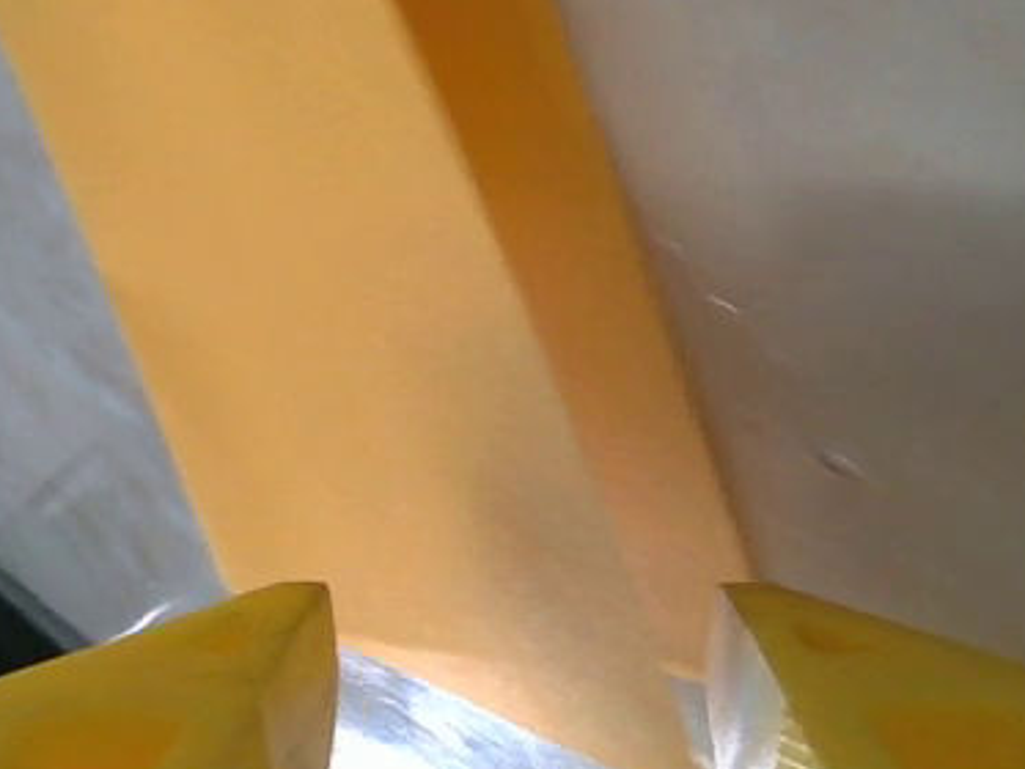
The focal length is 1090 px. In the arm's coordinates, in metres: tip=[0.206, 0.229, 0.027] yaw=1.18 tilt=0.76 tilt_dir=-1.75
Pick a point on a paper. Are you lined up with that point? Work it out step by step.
Paper: at (270, 163)
Where the gripper would land if it went straight down: (632, 534)
Gap right in the picture ≈ -0.048 m
Gap up in the picture ≈ 0.022 m
Picture right, in the arm's axes = (cos(yaw), sin(yaw)) = (cos(1.18), sin(1.18)) = (0.381, 0.925)
Picture up, in the arm's axes = (-sin(yaw), cos(yaw)) = (-0.925, 0.381)
Move = gap right × picture right + gap up × picture up = -0.048 × (0.381, 0.925) + 0.022 × (-0.925, 0.381) = (-0.039, -0.036) m
Target = tip + move = (0.206, 0.229) + (-0.039, -0.036) = (0.167, 0.193) m
Distance to move = √((-0.039)² + (-0.036)²) = 0.053 m
Lined up (within 0.02 m)? 0.053 ≥ 0.02, so no
